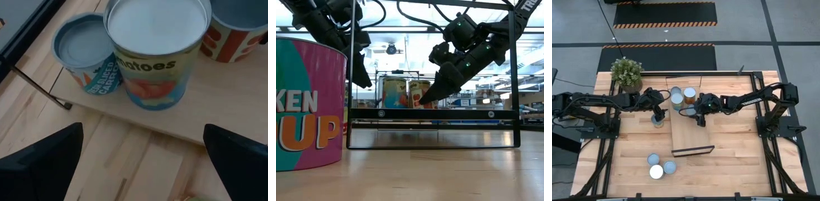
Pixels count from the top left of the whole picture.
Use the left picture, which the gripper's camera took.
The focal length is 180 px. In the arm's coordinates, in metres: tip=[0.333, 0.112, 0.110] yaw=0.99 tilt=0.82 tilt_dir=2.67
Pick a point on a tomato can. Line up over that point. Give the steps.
Tomato can: pixel (157, 53)
Where the gripper would land: (152, 162)
Gap right in the picture ≈ 0.008 m
Gap up in the picture ≈ 0.040 m
Picture right, in the arm's axes = (cos(yaw), sin(yaw)) = (cos(0.99), sin(0.99)) = (0.549, 0.836)
Picture up, in the arm's axes = (-sin(yaw), cos(yaw)) = (-0.836, 0.549)
Move = gap right × picture right + gap up × picture up = 0.008 × (0.549, 0.836) + 0.040 × (-0.836, 0.549) = (-0.029, 0.029) m
Goal = tip + move = (0.333, 0.112) + (-0.029, 0.029) = (0.304, 0.141) m
Distance to move = √((-0.029)² + 0.029²) = 0.041 m
Lined up already (within 0.02 m)? 0.041 ≥ 0.02, so no
